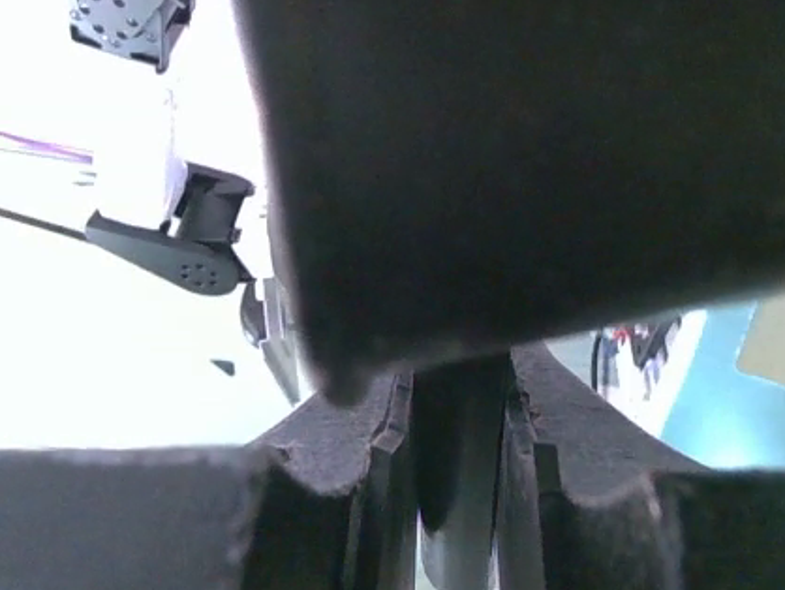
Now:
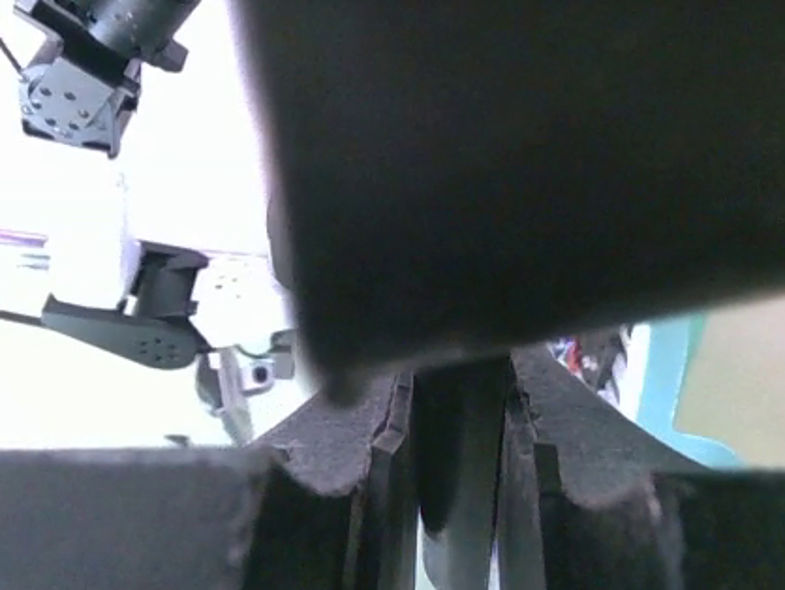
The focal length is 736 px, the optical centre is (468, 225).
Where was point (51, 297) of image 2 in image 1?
[96, 213]
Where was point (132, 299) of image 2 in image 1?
[176, 221]
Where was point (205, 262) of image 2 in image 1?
[251, 189]
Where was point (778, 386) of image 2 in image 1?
out of view
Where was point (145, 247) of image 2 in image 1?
[192, 169]
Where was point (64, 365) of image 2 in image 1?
[117, 279]
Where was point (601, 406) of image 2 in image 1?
on the gripper
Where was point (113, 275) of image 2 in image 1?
[158, 195]
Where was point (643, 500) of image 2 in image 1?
on the gripper
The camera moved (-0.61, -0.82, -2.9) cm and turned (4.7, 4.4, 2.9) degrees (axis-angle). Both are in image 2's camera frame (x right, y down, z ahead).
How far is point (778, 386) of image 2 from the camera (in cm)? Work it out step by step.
Same point in image 1: out of view, so can't triangulate
Estimated depth ~ 33.2 cm
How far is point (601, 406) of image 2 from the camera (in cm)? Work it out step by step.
Same point in image 1: it moves with the camera, so can't triangulate
Estimated depth ~ 9.9 cm
